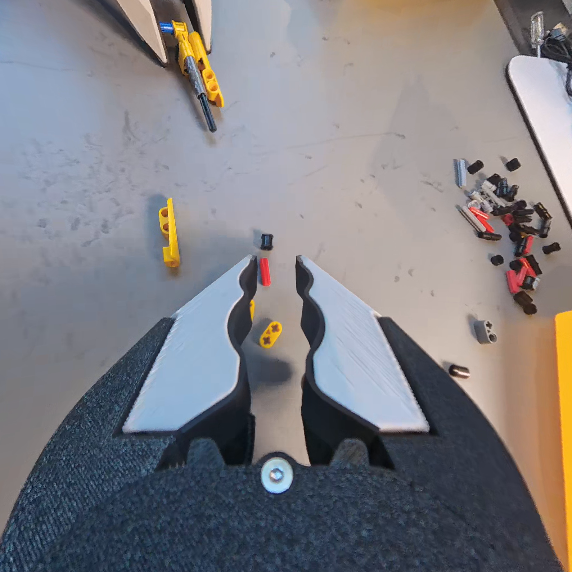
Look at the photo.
From where the picture was taken, the small yellow link at (270, 333) is about 15.6 cm away.
From the camera's viewpoint, the closer of the white board at (563, 166) and the yellow angled beam at (169, 233) is the yellow angled beam.
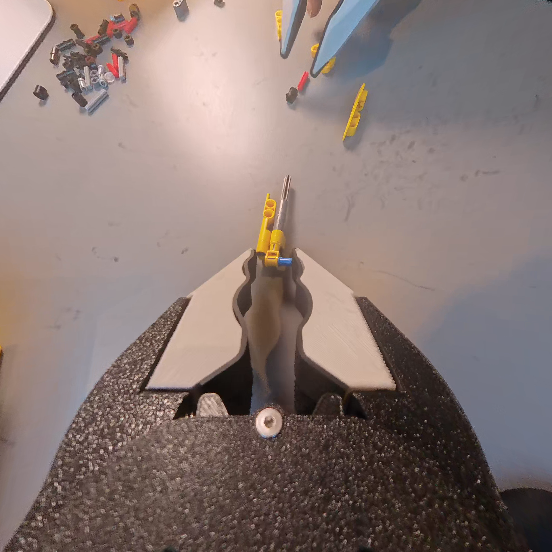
From where the picture was taken, point (400, 276) is about 14.7 cm away.
From the camera's viewpoint, the closer of point (214, 288) and the small assembly at (273, 236) is point (214, 288).
